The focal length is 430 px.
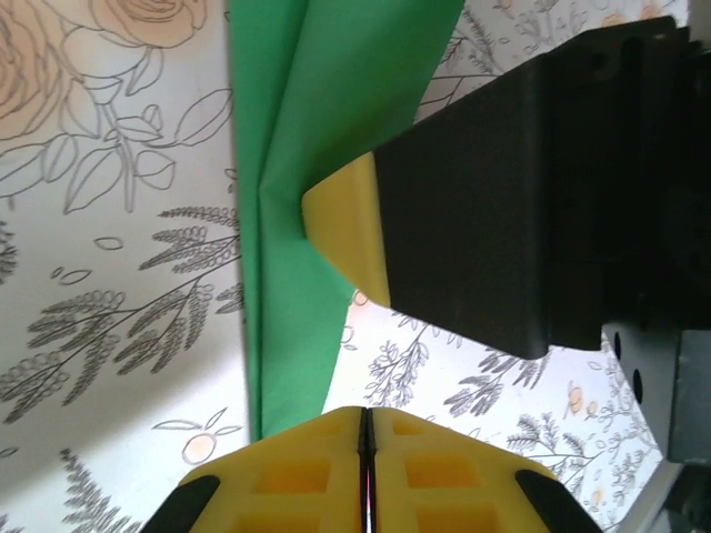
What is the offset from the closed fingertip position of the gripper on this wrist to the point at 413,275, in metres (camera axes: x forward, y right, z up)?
(0.000, 0.010, 0.032)

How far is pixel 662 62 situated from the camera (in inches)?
2.87

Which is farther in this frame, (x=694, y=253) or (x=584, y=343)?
(x=584, y=343)

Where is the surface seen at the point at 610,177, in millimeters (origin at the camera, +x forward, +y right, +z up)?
(83, 49, 17)

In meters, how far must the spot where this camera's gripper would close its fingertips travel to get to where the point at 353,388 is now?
0.049

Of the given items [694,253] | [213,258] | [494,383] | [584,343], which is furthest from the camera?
[494,383]

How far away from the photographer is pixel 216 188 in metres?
0.113

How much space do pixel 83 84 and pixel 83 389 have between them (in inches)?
2.72

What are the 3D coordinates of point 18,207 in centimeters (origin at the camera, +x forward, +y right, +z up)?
(9.0, -7.2, 1.3)

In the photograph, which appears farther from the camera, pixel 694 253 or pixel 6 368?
pixel 6 368

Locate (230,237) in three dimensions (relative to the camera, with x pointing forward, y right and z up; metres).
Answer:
(0.116, -0.035, 0.008)

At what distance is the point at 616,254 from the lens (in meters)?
0.086

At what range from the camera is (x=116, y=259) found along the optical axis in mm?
101

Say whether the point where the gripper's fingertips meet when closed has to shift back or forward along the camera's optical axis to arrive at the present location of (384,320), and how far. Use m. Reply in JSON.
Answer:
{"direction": "forward", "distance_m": 0.054}

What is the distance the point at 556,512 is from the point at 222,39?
0.402 feet

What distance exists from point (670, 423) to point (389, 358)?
0.298 feet

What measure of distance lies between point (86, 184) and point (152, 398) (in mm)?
54

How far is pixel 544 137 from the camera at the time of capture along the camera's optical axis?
0.077 meters

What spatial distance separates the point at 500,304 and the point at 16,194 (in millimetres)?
103

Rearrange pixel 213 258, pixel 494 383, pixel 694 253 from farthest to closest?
pixel 494 383 → pixel 213 258 → pixel 694 253

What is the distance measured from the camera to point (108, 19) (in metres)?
0.097

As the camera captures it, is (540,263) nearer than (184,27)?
Yes

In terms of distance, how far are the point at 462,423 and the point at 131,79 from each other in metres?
0.160

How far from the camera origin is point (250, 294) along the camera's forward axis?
0.119 metres

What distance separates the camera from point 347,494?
0.191ft

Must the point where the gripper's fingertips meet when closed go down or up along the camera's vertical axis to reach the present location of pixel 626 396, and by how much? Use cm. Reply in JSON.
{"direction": "down", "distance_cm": 4.2}

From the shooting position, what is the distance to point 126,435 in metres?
0.105
